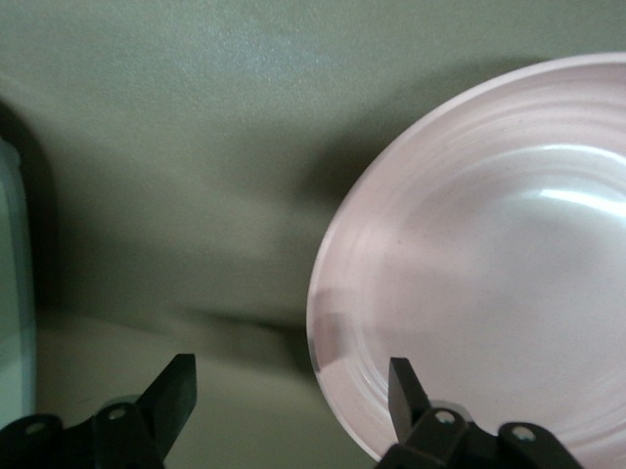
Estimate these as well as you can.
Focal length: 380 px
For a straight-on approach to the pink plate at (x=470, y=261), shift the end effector 79 mm to the right and 52 mm up.
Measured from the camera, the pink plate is 167 mm away.
